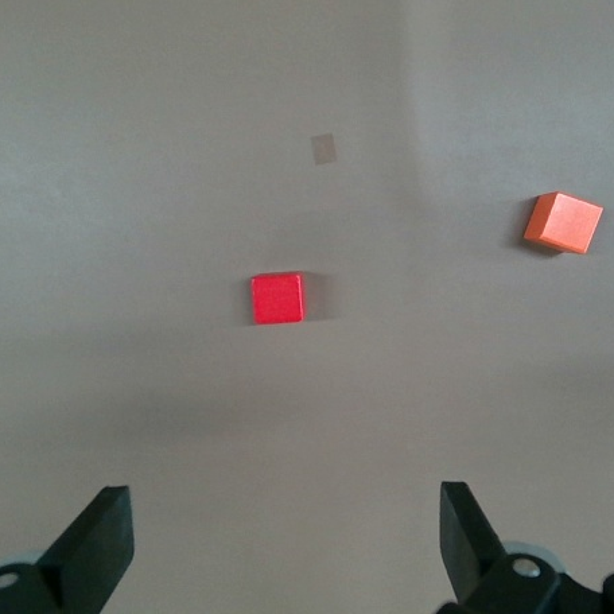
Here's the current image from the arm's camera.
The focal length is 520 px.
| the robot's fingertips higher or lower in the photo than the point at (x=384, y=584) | higher |
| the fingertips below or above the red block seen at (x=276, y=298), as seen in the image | below |
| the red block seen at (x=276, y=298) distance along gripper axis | 36.8 cm |
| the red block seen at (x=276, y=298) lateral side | left |
